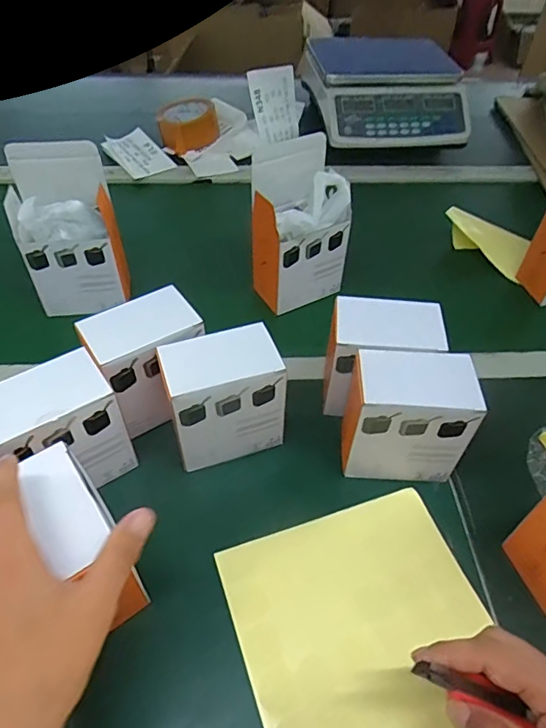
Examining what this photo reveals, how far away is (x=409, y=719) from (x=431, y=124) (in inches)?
33.16

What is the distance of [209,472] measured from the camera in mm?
496

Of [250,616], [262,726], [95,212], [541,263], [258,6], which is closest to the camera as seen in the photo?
[262,726]

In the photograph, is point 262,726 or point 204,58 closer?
point 262,726

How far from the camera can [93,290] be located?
0.598 metres

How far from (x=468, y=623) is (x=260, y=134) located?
0.777 metres

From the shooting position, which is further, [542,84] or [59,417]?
[542,84]

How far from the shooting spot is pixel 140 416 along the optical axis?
1.550ft

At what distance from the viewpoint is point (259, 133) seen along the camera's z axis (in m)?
0.867

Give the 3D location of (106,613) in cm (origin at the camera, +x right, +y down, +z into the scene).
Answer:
(-8.8, 13.1, 26.8)

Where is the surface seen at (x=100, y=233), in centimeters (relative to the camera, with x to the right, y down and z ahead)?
(-18.4, -13.9, 54.4)

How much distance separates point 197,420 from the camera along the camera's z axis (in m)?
0.422

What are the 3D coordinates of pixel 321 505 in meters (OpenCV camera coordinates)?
(0.046, 0.132, 0.476)

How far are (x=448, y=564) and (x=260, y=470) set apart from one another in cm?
18.4

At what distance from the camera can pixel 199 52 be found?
76.93 inches

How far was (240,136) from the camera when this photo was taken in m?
0.902

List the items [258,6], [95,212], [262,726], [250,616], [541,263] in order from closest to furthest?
[262,726]
[250,616]
[95,212]
[541,263]
[258,6]

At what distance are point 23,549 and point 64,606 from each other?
0.121 feet

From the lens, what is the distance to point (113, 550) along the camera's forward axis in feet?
0.946

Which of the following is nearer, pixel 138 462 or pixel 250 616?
pixel 250 616

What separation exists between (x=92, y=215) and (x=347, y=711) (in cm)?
49.9

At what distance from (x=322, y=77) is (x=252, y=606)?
0.828m

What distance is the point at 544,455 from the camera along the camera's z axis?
478mm
